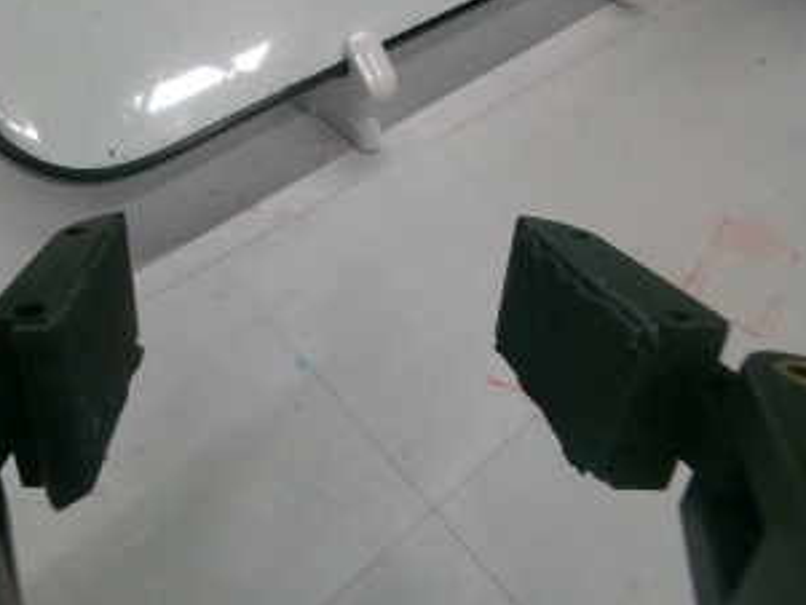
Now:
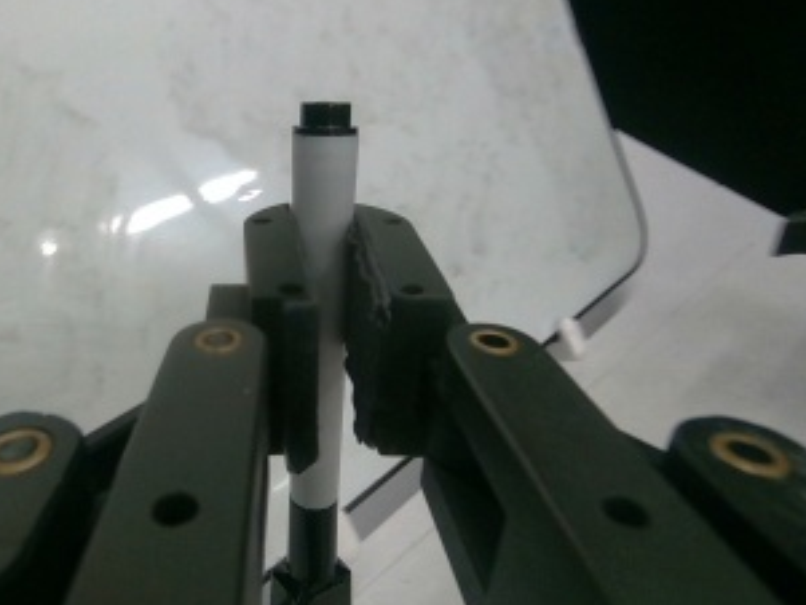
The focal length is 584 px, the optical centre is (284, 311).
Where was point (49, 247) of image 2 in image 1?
out of view
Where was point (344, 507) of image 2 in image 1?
[377, 41]
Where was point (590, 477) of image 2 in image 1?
on the gripper
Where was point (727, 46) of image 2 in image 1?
out of view
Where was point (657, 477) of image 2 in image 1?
on the gripper
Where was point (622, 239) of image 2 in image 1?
out of view
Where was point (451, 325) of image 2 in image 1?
on the gripper
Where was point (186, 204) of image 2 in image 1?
out of view
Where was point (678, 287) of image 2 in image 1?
out of view
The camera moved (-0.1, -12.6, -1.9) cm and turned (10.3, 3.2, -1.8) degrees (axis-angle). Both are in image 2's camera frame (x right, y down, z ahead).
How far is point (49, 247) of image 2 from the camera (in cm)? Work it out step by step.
In image 1: out of view, so can't triangulate
Estimated depth ≈ 17.7 cm
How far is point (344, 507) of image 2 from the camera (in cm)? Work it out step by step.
In image 1: (377, 41)
Lens distortion: small
Without the rotation = (377, 41) rotated by (-10.3, -3.2, 1.8) degrees = (345, 164)
Disparity in y = 164 − 507 = -343 px
Pixels from centre = 164 − 311 = -147 px
Depth = (focal length × move down − pixels from centre × move ahead) ÷ disparity = (584 × (-12.6) − (-147) × (-1.9)) ÷ (-343) = (-7358.4 − 279.3) ÷ (-343) = -7637.7 ÷ (-343) = 22.3 cm
